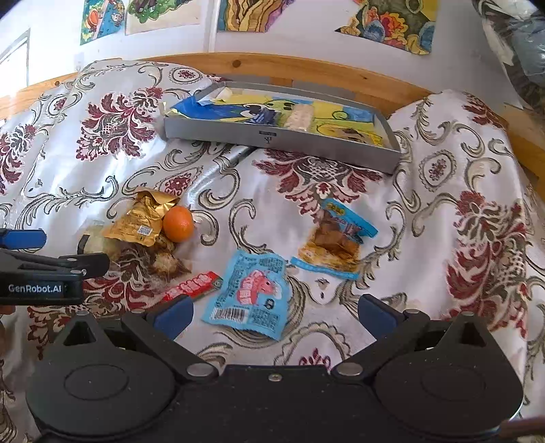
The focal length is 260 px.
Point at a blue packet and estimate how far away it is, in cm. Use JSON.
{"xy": [252, 299], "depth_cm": 20.5}
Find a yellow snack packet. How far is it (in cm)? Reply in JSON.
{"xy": [140, 225], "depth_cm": 23.9}
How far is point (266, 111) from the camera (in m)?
0.39
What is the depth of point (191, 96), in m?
0.40
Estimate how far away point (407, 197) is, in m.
0.29
